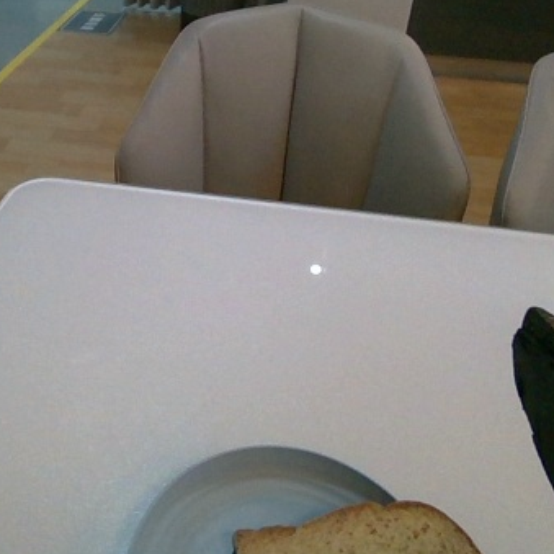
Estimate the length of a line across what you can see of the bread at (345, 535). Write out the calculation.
Actual span ~ 13.6 cm
Edges: (236, 535), (466, 535)
Apparent span = 466 - 236 = 230 px
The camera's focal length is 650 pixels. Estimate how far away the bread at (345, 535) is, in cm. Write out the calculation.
Distance from the camera = focal length * actual span / apparent span = 650 * 13.6 / 230 = 38.4 cm
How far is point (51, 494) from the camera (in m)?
0.46
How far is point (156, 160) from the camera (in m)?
0.90
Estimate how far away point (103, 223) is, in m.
0.76
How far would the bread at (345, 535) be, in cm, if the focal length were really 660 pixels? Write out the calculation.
Distance from the camera = focal length * actual span / apparent span = 660 * 13.6 / 230 = 39.0 cm
